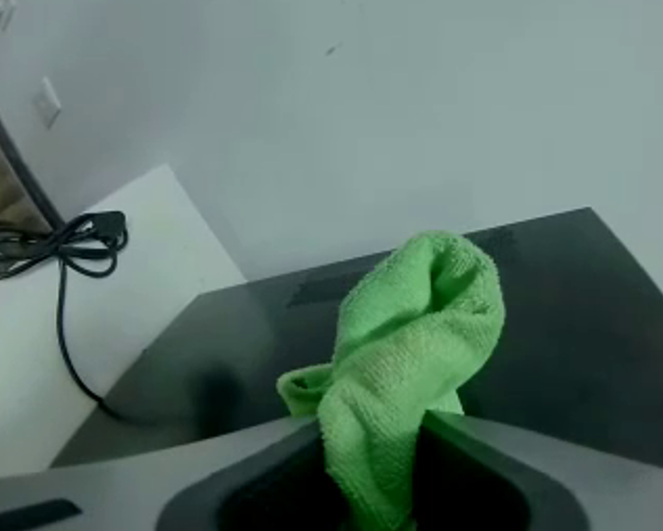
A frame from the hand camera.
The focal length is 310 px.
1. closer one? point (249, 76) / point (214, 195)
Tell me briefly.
Going with point (249, 76).
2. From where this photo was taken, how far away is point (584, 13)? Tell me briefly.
Roughly 0.250 m from the viewpoint.
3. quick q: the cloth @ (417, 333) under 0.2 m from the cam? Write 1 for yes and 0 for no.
1
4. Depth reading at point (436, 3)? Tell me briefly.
Somewhere near 0.312 m.
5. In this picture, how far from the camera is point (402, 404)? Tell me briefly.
About 0.089 m from the camera.
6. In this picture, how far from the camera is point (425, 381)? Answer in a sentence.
Point (425, 381) sits about 0.091 m away.
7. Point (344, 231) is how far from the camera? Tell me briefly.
Roughly 0.551 m from the viewpoint.
